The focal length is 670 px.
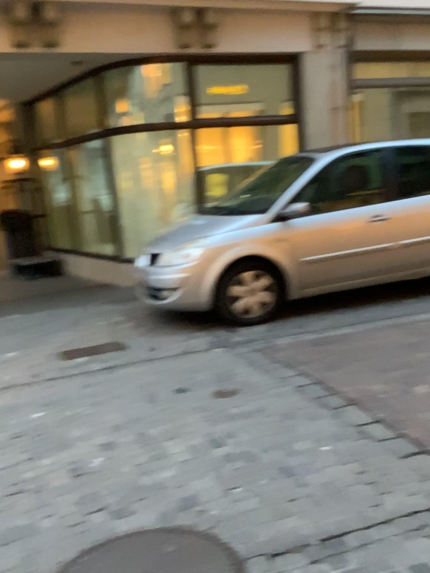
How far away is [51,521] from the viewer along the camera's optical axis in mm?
2829

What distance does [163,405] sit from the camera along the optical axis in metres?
4.06

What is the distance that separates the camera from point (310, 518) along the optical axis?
267 centimetres

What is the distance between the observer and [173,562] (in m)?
2.47

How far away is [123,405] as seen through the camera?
4.14 metres

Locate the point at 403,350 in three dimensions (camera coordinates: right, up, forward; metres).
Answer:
(1.35, -0.45, 4.69)

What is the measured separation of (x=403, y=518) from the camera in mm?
2603

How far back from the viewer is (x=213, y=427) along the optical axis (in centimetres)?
365

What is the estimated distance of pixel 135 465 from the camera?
10.8 ft

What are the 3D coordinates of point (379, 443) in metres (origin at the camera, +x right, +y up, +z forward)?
(0.82, -0.79, 3.30)

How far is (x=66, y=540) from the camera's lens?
2687 millimetres

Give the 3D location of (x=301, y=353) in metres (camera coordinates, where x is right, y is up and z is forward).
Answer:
(0.63, -0.49, 4.88)
